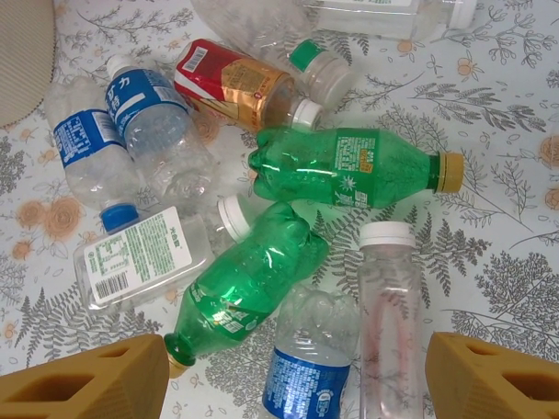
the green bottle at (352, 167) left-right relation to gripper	right
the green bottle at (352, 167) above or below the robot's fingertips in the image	above
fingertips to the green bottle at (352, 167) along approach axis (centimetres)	18.0
